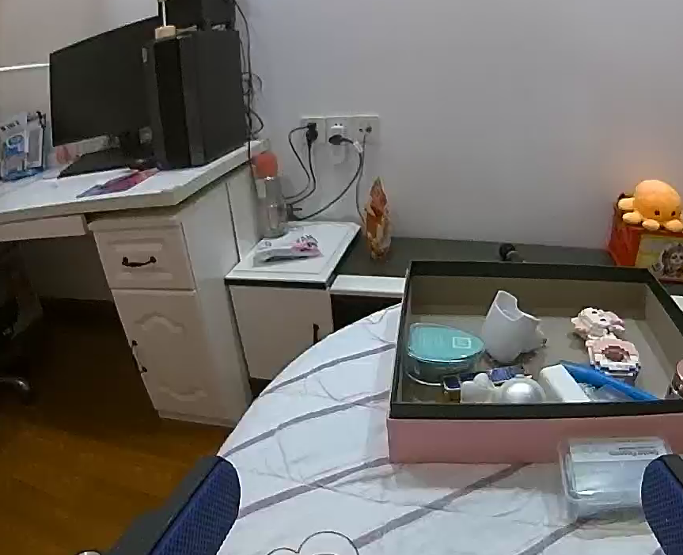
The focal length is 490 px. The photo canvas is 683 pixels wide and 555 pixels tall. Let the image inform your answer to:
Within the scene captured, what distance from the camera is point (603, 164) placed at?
1.29 m

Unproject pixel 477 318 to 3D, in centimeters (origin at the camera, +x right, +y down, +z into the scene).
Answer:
(14.7, 4.4, 51.4)

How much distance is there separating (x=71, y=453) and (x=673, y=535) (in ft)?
5.50

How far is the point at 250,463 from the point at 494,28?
1.31 m

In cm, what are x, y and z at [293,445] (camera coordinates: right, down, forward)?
(-4.2, 13.2, 37.4)

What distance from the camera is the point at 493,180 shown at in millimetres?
1406

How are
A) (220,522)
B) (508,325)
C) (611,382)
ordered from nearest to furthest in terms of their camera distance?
(220,522)
(611,382)
(508,325)

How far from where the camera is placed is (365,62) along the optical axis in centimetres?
135.6

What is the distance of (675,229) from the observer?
3.579 feet

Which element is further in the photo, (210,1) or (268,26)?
(268,26)

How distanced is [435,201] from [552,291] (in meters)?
1.01

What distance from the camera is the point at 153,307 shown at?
49.23 inches

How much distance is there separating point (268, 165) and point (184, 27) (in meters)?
0.50

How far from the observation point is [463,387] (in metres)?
0.35

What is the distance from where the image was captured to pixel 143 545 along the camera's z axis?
76 millimetres

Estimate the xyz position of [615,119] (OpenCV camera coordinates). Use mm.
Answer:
(781, -487, 1222)

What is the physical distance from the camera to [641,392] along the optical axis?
1.123 feet

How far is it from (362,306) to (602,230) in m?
0.80

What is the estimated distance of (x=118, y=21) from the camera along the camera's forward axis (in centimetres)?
148.2

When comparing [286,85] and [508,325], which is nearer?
[508,325]

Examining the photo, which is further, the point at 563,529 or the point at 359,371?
the point at 359,371

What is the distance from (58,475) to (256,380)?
742mm

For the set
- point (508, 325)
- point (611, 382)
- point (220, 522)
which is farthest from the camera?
point (508, 325)
